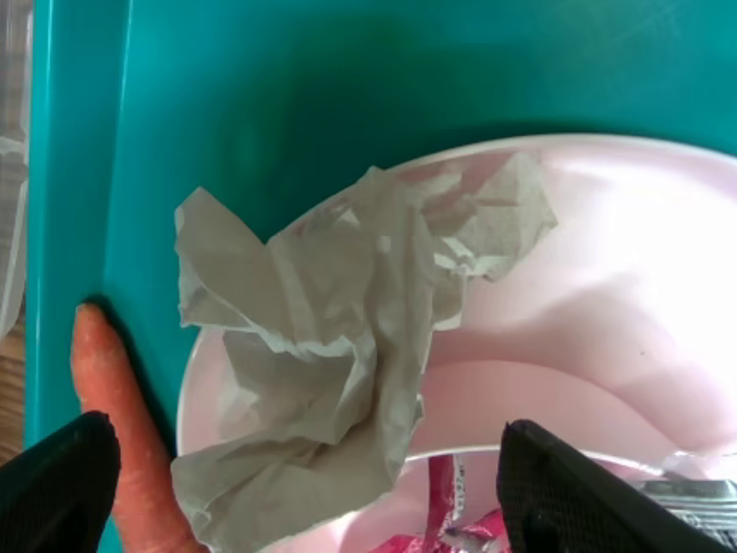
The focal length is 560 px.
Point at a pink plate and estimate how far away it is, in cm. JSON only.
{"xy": [662, 338], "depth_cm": 13.3}
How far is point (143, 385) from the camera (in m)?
0.177
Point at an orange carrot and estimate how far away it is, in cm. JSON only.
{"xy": [154, 528], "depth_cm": 17.1}
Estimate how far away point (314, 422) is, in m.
0.098
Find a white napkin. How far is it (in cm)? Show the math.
Position in the image: (329, 300)
Opposite edges: (346, 189), (379, 496)
Apparent size = sqrt((379 - 346)**2 + (496 - 189)**2) = 309 px
Real size ~ 5.5 cm
Depth = focal length * real size / apparent size = 560 * 5.5 / 309 = 10.0 cm
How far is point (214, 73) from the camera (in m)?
0.139
